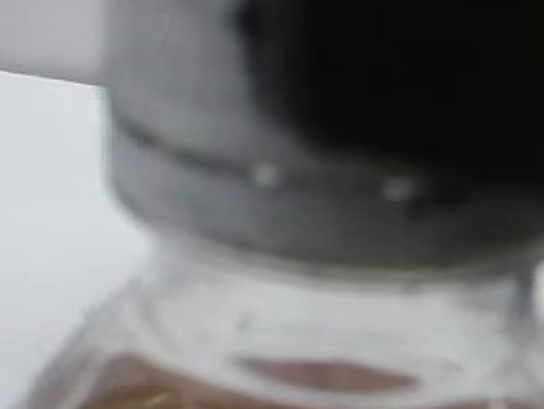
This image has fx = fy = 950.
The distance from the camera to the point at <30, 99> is 67.2 cm.
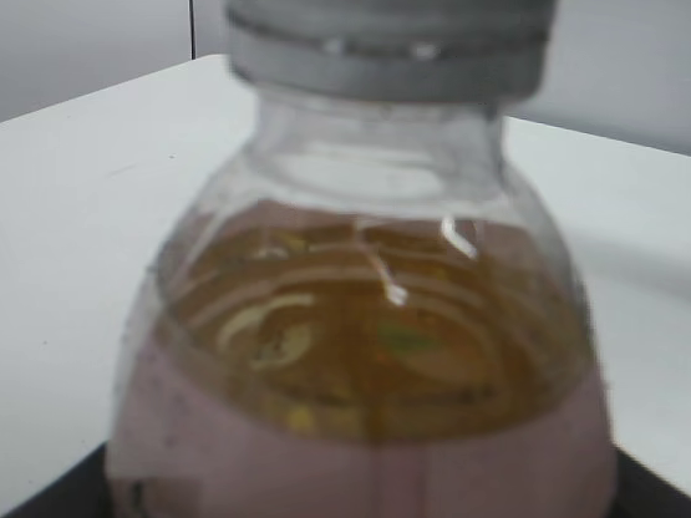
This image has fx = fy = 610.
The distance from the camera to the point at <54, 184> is 43.5 cm.
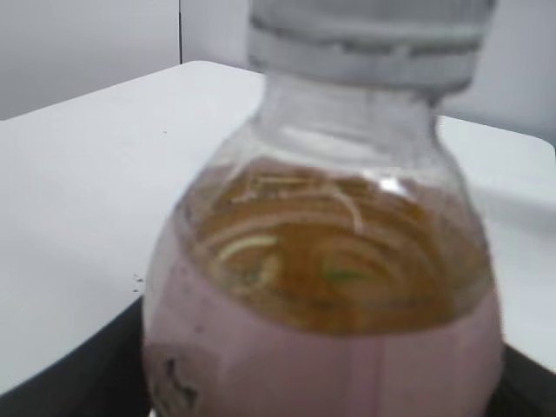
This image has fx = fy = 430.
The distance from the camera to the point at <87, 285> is 28.4 cm.
